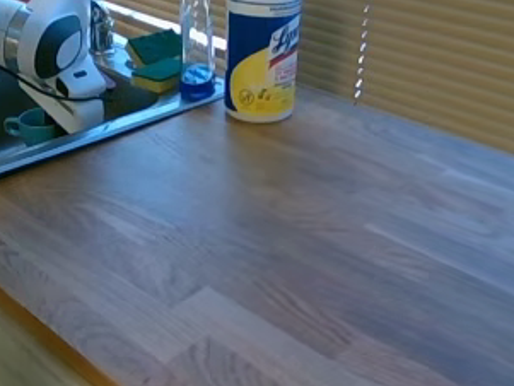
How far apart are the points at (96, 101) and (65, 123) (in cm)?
7.5
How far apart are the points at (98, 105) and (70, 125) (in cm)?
6.2
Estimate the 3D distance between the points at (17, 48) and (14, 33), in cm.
2.0
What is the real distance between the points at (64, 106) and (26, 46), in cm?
18.1
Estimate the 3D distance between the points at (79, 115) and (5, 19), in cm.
18.2
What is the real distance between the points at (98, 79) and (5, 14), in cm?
17.7
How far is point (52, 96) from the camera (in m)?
1.071
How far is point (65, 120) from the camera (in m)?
1.065
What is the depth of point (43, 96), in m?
1.094
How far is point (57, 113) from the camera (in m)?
1.079
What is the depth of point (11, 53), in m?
0.891
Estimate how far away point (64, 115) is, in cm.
106.3
